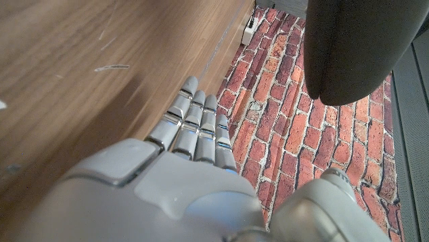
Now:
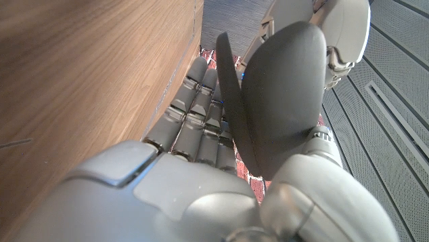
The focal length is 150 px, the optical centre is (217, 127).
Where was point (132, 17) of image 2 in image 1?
out of view
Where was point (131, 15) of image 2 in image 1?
out of view
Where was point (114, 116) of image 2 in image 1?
[177, 62]
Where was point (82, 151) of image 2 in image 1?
[154, 87]
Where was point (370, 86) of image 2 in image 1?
out of view
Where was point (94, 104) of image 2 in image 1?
[165, 47]
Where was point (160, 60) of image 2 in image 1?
[218, 13]
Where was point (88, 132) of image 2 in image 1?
[159, 71]
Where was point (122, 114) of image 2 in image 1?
[182, 62]
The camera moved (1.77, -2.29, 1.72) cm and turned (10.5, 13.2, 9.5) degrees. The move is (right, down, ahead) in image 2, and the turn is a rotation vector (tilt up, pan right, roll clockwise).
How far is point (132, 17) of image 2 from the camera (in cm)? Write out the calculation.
In image 1: out of view, so can't triangulate
Depth by eye ≈ 22.5 cm
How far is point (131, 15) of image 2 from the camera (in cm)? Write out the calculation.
In image 1: out of view, so can't triangulate
Depth by eye ≈ 22.3 cm
